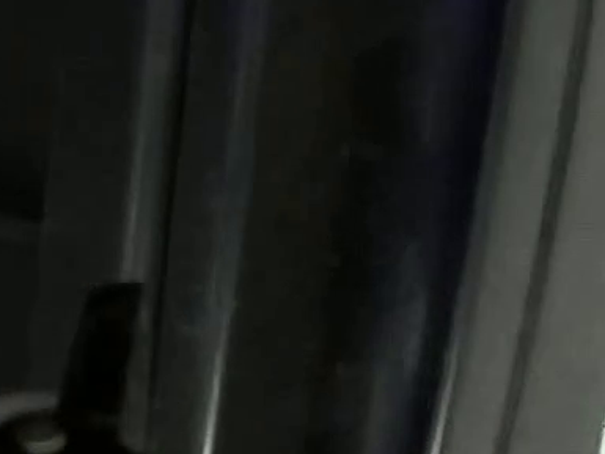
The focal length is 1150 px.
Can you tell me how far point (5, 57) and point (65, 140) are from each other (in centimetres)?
7.5

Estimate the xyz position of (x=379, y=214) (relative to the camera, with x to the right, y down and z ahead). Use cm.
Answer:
(1.5, -0.3, 23.1)

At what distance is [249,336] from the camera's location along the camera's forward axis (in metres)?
0.23

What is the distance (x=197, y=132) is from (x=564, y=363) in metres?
0.10

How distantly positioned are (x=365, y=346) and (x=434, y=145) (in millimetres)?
43

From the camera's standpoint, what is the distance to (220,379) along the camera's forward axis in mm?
229

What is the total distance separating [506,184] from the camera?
0.21m

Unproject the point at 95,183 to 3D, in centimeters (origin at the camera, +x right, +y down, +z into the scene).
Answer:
(-4.3, -0.9, 23.4)

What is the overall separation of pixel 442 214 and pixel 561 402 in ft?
0.20

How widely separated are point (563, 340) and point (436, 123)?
0.06 m

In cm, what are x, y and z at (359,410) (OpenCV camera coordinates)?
(1.1, 3.7, 23.5)

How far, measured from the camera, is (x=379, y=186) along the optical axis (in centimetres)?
23.1

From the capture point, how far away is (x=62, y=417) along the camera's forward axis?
4.66 inches

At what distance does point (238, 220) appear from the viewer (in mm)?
225

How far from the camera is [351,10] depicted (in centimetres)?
22.8

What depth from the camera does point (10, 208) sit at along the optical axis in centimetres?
28.6

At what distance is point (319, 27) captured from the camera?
8.88 inches
